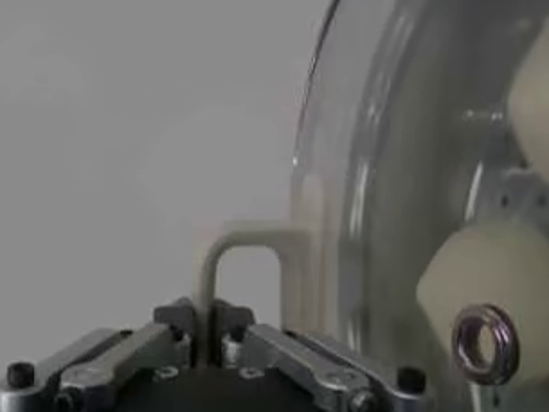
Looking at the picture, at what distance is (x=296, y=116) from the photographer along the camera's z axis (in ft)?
1.899

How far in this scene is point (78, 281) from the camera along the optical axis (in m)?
0.539

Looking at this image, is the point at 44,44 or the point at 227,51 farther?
the point at 227,51

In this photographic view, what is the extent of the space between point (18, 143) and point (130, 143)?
105mm

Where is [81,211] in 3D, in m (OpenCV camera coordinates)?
(-0.180, 0.006, 0.533)

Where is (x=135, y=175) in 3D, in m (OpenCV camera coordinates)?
(-0.130, -0.028, 0.542)

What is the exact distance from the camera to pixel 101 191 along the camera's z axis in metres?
0.536

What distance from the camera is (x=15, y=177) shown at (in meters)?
0.524

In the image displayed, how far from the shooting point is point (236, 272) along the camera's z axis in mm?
570

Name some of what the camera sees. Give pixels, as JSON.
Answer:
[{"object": "lid handle", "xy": [209, 272]}]

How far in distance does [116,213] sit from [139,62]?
14.3 cm

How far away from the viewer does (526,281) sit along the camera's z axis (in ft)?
0.928

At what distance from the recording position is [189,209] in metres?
0.556

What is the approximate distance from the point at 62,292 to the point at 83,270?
30 mm

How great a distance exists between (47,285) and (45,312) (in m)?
0.027

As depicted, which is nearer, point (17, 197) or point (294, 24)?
point (17, 197)

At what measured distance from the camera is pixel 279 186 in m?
0.577
